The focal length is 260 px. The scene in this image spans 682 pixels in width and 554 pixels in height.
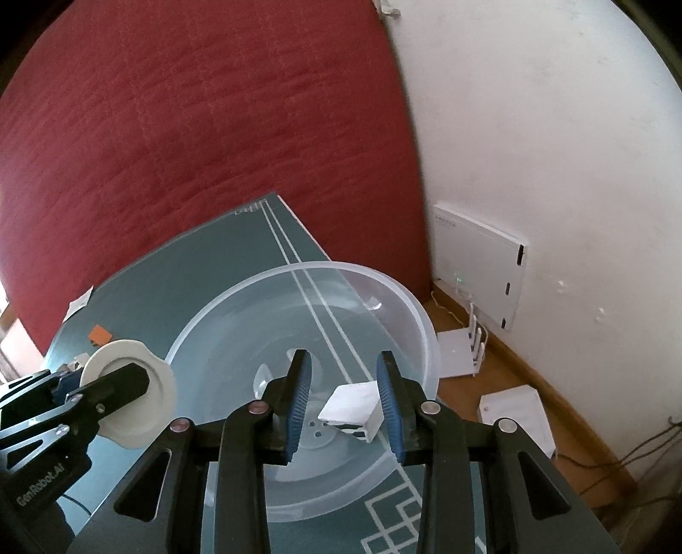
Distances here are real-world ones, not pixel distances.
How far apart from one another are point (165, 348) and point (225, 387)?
0.122 metres

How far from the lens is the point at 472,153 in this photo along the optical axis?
1.771 feet

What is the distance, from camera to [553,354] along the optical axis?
1.762 feet

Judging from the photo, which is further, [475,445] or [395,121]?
[395,121]

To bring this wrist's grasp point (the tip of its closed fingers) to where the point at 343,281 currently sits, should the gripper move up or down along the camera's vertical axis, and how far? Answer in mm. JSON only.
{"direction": "up", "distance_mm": 44}

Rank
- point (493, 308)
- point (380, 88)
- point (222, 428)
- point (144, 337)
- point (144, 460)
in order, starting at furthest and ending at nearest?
point (493, 308) > point (380, 88) > point (144, 337) > point (222, 428) > point (144, 460)

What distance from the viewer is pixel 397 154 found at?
708mm

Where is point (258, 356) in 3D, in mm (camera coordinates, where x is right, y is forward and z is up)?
(-67, 205, -54)

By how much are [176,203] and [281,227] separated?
1.243ft

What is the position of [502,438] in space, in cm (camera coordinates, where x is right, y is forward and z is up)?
(4.9, 6.0, -4.5)

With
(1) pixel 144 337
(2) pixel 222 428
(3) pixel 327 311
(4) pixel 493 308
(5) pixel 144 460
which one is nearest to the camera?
(5) pixel 144 460

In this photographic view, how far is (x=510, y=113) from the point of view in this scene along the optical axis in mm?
373

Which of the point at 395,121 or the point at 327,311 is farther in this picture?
the point at 395,121

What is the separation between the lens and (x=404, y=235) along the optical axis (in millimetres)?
862

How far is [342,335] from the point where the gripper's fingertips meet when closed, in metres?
0.070

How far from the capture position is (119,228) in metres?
0.521

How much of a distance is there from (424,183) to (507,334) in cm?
55.4

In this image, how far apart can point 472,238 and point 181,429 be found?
78.8 cm

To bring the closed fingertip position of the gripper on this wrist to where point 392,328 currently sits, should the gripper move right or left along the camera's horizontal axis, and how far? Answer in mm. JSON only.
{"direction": "right", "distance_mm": 36}

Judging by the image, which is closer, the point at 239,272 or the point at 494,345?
the point at 239,272

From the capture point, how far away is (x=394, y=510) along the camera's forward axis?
0.098m

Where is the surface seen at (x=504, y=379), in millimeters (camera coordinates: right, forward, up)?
(549, 727, -299)

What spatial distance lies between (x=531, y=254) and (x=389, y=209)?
448 mm

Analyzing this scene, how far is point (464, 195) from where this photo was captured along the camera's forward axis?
0.650m

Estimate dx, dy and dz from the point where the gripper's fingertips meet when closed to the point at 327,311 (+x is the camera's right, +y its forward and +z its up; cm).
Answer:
(-1.2, 9.0, 1.9)

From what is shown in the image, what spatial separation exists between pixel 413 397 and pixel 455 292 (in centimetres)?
89.9

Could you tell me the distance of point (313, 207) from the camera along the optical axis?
0.706 meters
